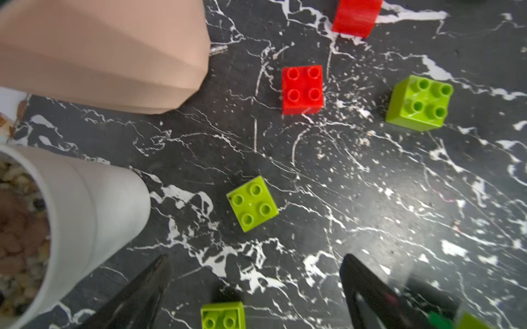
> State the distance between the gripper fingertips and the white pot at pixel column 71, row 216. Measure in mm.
~98 mm
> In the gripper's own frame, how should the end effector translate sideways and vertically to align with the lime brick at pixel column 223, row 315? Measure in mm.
27 mm left / 81 mm down
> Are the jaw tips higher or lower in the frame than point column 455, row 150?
lower
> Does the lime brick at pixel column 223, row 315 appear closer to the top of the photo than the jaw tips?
no
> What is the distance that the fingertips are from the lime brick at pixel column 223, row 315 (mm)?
~87 mm
